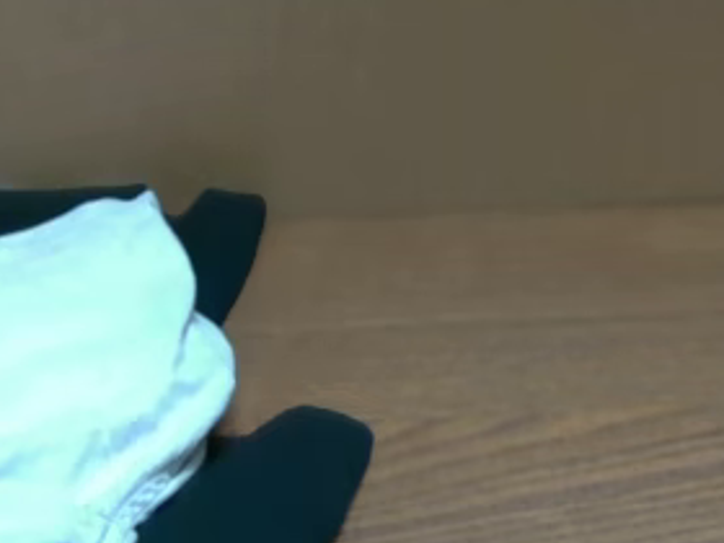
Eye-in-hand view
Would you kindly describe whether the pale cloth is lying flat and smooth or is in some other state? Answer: Bunched and draped
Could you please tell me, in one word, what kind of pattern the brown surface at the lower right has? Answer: Woodgrain
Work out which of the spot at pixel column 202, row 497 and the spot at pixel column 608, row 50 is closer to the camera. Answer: the spot at pixel column 202, row 497
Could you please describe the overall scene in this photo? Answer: A pale, bluish-white cloth is at the left, with dark, blunt-ended shapes sticking out around it. The rest of the view is mostly an empty brown surface with streaky lines, with a plain brownish upright surface behind it. The picture is somewhat blurry.
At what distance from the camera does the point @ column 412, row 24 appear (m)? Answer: approx. 0.548 metres
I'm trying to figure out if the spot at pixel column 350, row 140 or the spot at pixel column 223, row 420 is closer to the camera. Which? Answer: the spot at pixel column 223, row 420
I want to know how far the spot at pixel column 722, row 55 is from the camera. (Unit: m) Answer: approx. 0.571 metres
